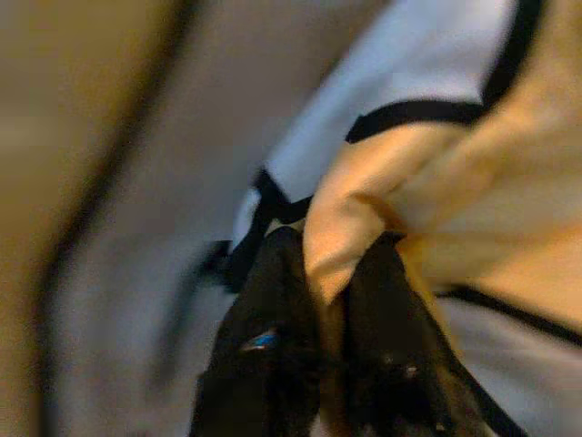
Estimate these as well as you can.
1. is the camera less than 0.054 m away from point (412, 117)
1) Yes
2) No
2
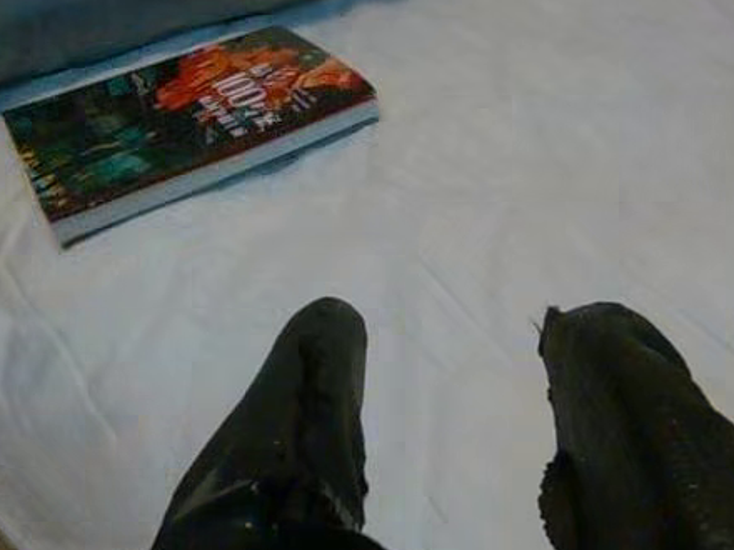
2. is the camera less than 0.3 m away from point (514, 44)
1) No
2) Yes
1
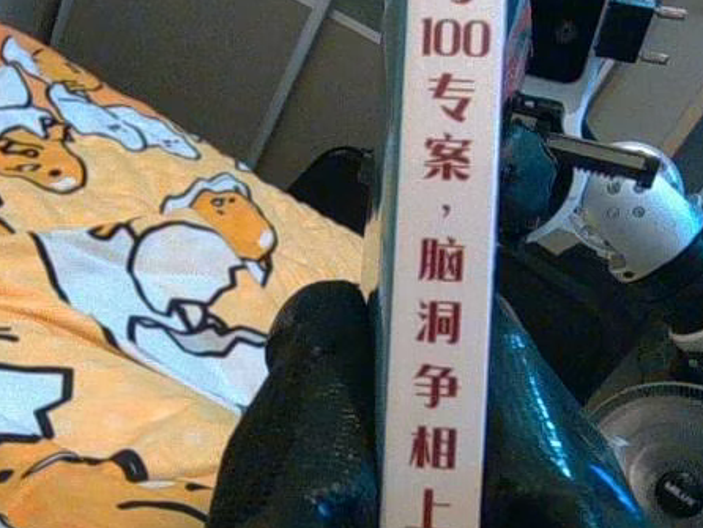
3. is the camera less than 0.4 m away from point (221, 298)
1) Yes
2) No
2
